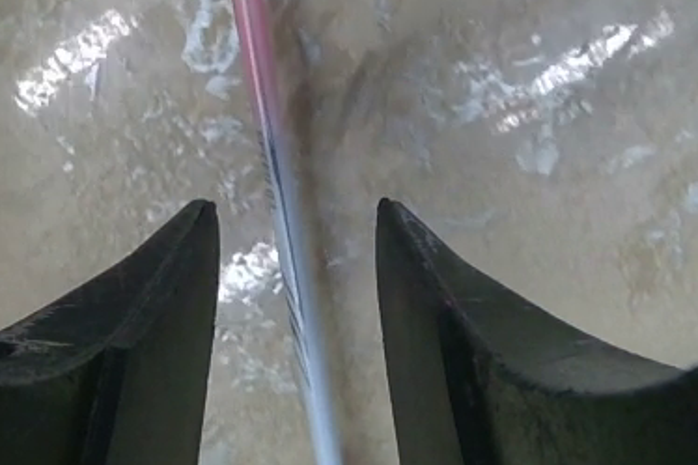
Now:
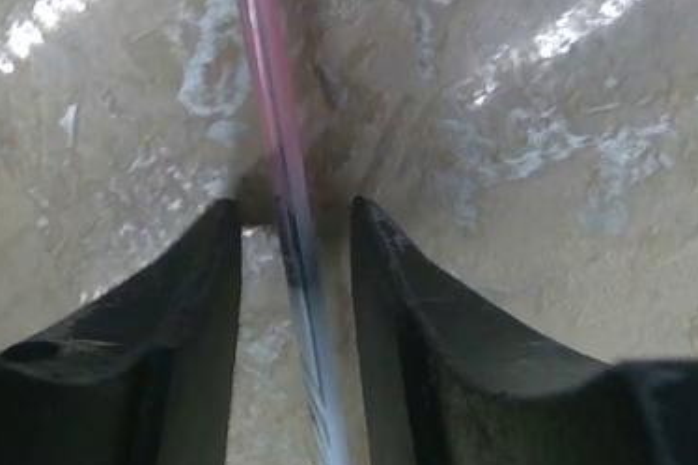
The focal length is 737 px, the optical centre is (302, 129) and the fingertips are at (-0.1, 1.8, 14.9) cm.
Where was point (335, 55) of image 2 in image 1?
[308, 19]
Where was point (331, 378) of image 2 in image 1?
[311, 305]
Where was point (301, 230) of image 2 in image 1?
[283, 174]
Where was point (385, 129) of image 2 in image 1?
[351, 82]
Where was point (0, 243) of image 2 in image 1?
[33, 186]
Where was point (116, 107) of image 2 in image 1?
[131, 66]
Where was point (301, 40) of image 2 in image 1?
[281, 7]
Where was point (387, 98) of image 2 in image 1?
[352, 54]
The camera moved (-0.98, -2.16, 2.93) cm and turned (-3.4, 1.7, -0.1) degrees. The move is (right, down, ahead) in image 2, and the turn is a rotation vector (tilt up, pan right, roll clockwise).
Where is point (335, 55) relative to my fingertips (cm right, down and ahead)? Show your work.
Same point in image 1: (308, 19)
Lens distortion: small
Without the rotation = (308, 19) rotated by (3.4, -1.7, 0.1) degrees = (286, -26)
Disparity in y = -26 - 55 = -81 px
Pixels from centre = -26 - 129 = -155 px
Depth = (focal length * move down - pixels from centre * move ahead) / disparity = (737 * (-2.16) - (-155) * 2.93) / (-81) = (-1591.92 - (-454.15)) / (-81) = -1137.77 / (-81) = 14.0 cm
Right of the camera = (x - centre x) * depth / focal length = (335 - 302) * 14.0 / 737 = 0.6 cm
Down from the camera = (y - centre y) * depth / focal length = (55 - 129) * 14.0 / 737 = -1.4 cm
From the fingertips = (right, down, depth) - fingertips = (0.6, -1.4, 14.0) - (-0.1, 1.8, 14.9) = (0.7, -3.2, -0.9) cm
Would the fingertips close on that exact spot? no
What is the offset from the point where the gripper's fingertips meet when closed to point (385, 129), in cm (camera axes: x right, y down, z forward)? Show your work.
Same point in image 1: (351, 82)
Lens distortion: small
Without the rotation = (351, 82) rotated by (3.4, -1.7, 0.1) degrees = (329, 38)
Disparity in y = 38 - 129 = -91 px
Pixels from centre = 38 - 129 = -91 px
Depth = (focal length * move down - pixels from centre * move ahead) / disparity = (737 * (-2.16) - (-91) * 2.93) / (-91) = (-1591.92 - (-266.63)) / (-91) = -1325.29 / (-91) = 14.6 cm
Right of the camera = (x - centre x) * depth / focal length = (385 - 302) * 14.6 / 737 = 1.6 cm
Down from the camera = (y - centre y) * depth / focal length = (129 - 129) * 14.6 / 737 = 0.0 cm
From the fingertips = (right, down, depth) - fingertips = (1.6, 0.0, 14.6) - (-0.1, 1.8, 14.9) = (1.7, -1.8, -0.3) cm
Would the fingertips close on that exact spot? maybe
